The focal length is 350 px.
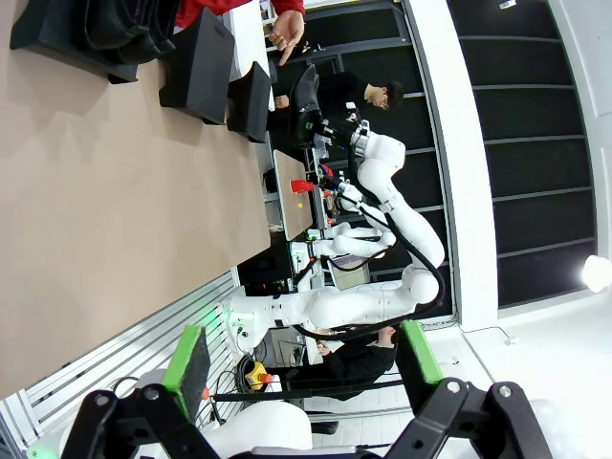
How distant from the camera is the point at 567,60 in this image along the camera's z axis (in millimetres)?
3665

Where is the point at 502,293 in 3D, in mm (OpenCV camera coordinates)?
(2843, 842, 4412)

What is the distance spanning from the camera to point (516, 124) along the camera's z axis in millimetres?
4054

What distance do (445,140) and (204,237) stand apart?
4.31 meters

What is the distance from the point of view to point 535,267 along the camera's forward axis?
4263 mm

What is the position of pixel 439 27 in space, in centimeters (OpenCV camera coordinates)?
(192.2, -298.2, 410.5)

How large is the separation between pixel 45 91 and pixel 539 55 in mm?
5679

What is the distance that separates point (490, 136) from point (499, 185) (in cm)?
69.8

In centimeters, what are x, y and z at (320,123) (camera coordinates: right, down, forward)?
(5.0, -36.3, 109.7)

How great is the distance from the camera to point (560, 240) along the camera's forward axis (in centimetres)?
411.7

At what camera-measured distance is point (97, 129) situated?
0.45 m

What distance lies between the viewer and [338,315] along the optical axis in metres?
1.06

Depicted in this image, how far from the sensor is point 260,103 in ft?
3.69

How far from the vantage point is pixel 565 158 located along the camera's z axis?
3.93m

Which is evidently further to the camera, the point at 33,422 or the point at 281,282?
the point at 281,282

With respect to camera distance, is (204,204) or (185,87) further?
(204,204)

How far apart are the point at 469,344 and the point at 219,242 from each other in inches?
159.97

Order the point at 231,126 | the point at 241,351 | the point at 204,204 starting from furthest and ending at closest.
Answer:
1. the point at 241,351
2. the point at 231,126
3. the point at 204,204

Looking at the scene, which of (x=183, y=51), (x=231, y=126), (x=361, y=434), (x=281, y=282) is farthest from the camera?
(x=361, y=434)

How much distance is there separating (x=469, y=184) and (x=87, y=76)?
466.7 centimetres

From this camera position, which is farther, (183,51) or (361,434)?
(361,434)

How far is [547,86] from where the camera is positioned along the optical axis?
383.1 cm

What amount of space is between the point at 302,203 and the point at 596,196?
443.8cm
